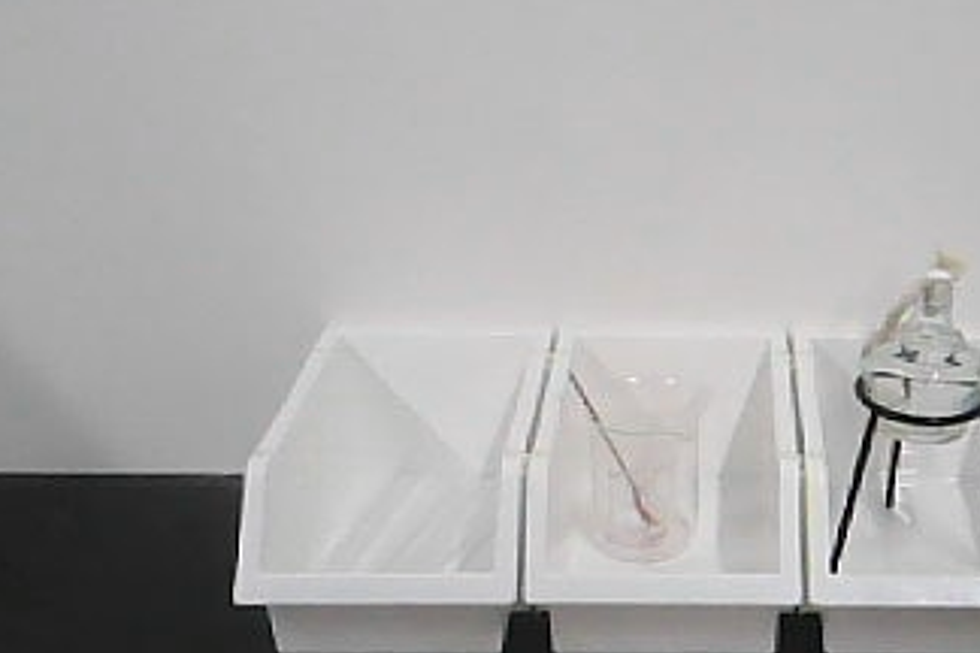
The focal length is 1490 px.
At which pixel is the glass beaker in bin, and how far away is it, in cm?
(642, 421), 101.5 cm
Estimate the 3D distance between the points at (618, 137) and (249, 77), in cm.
23.5
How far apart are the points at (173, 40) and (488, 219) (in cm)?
22.4
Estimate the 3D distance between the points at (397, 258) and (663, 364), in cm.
19.0
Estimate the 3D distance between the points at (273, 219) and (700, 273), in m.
0.282
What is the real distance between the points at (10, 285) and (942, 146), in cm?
62.7
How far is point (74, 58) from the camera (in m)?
0.940
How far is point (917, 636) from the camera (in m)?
0.846
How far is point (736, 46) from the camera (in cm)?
92.7
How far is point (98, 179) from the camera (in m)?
0.973
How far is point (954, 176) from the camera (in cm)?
95.5
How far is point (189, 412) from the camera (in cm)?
103.4
